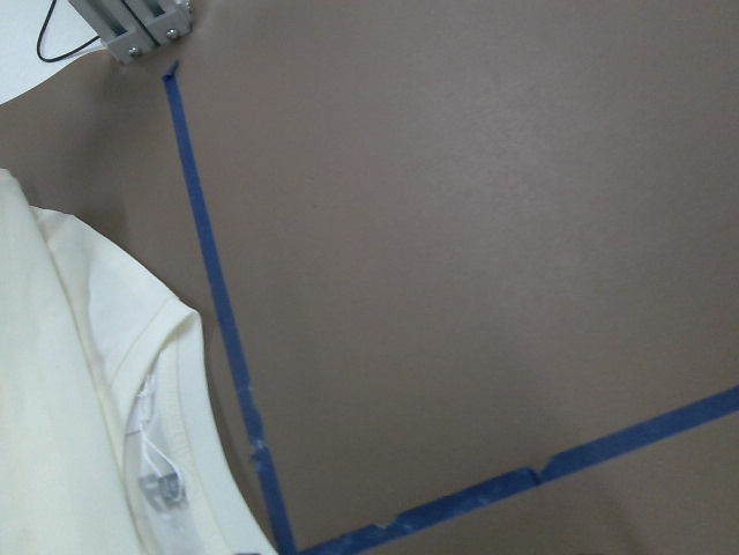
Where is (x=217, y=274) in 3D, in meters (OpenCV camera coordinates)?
(-0.096, -0.001, 0.333)

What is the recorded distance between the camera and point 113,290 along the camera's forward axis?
1.135ft

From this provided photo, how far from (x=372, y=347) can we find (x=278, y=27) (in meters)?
0.257

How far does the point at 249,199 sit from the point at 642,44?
25.9 centimetres

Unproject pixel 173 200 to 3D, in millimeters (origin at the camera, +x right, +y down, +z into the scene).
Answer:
(-134, -51, 363)

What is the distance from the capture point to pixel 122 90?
1.352 feet

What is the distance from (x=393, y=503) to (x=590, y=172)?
0.206m

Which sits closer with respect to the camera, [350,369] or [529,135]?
[350,369]

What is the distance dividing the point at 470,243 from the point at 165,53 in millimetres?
287

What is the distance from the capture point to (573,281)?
11.01 inches

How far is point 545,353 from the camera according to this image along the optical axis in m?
0.270

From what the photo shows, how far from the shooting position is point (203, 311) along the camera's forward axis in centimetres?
32.6

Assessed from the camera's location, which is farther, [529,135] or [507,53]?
[507,53]

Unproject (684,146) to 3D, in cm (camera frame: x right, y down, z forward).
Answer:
(17.1, -7.1, 29.1)

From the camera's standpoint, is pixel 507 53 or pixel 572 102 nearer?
pixel 572 102

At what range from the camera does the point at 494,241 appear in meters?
0.298

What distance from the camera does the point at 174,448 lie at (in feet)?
0.979

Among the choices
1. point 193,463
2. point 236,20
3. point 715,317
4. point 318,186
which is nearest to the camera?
point 715,317

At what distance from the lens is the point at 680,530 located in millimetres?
230

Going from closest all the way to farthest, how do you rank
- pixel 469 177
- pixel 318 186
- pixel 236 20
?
1. pixel 469 177
2. pixel 318 186
3. pixel 236 20

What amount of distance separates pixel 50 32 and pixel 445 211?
0.391m

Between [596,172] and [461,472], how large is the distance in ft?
0.583

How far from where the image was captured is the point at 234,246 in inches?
13.28
